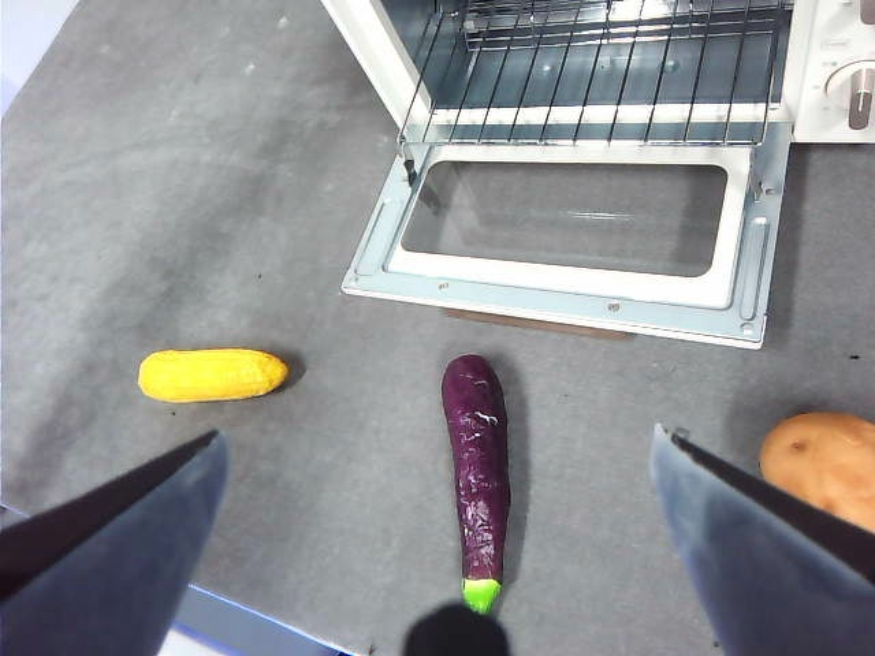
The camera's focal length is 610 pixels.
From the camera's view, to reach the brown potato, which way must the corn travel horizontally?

right

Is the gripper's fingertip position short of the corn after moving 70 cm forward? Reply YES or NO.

NO

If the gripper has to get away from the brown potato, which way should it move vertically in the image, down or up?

up

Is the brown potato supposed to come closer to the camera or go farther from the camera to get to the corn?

farther

